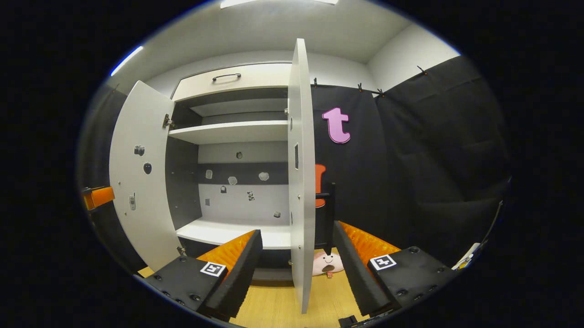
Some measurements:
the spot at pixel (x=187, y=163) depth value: 6.7 inches
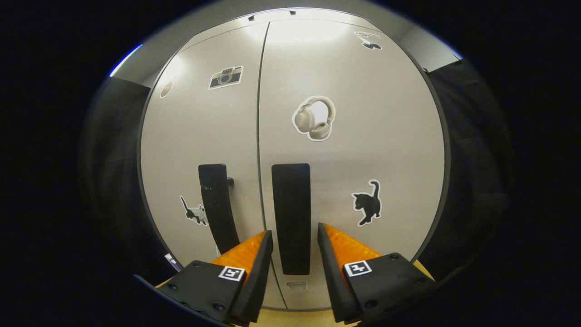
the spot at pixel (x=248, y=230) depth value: 6.4 inches
